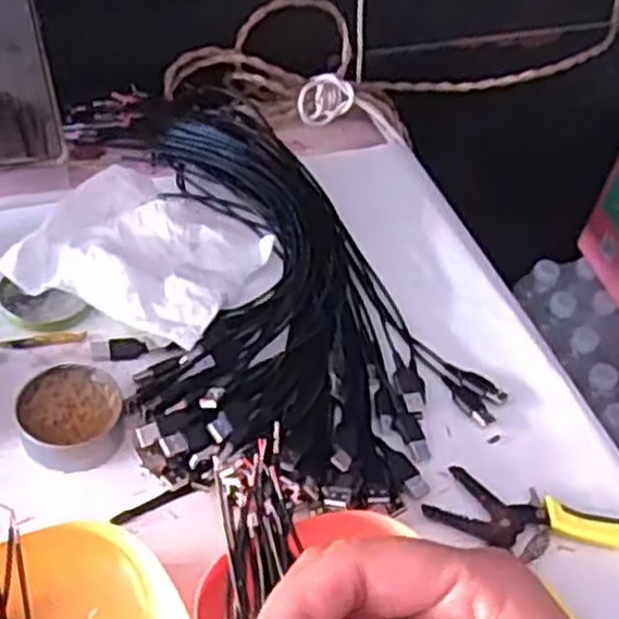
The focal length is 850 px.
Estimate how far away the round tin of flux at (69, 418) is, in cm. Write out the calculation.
Endpoints: (15, 418), (123, 418)
Physical size ≈ 6.7 cm
Apparent size = 123 - 15 = 108 px
Depth = focal length · physical size / apparent size = 850 · 6.7 / 108 = 52.7 cm
